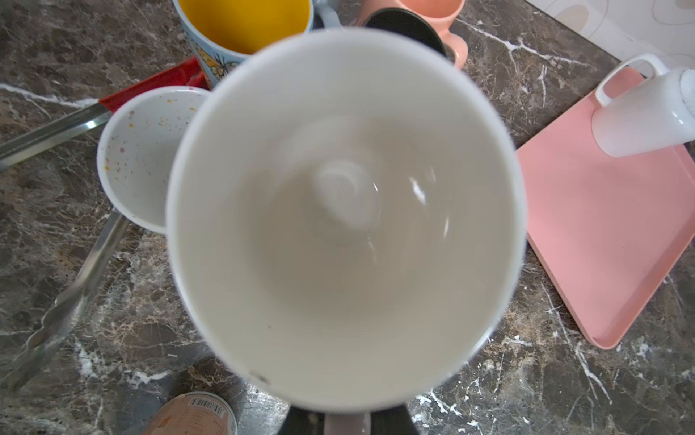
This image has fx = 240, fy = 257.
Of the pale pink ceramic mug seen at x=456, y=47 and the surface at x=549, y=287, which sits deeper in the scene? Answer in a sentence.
The surface at x=549, y=287 sits farther back.
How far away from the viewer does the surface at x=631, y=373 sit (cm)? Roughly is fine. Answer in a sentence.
That's 33 cm.
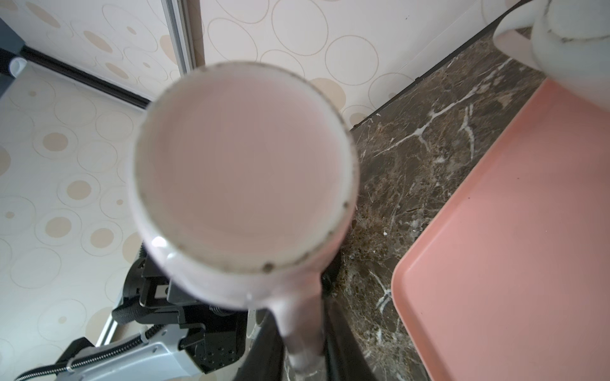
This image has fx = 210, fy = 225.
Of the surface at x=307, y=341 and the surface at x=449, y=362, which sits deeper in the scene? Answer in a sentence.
The surface at x=449, y=362 sits farther back.
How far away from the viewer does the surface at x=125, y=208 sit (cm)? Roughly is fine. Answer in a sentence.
That's 71 cm.
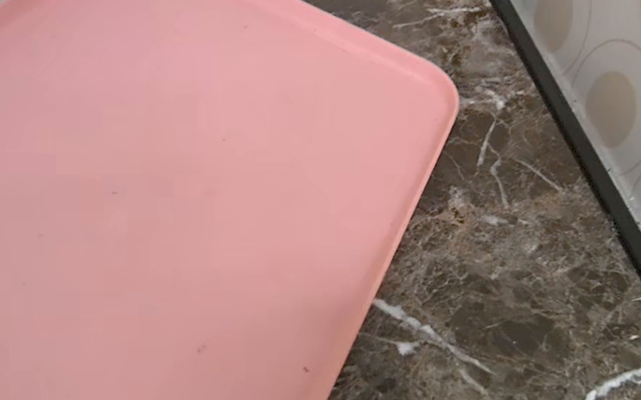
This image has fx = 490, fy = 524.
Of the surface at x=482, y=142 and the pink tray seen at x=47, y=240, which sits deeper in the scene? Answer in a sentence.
The surface at x=482, y=142 sits farther back.
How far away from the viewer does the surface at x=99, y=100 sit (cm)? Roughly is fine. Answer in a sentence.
That's 32 cm.
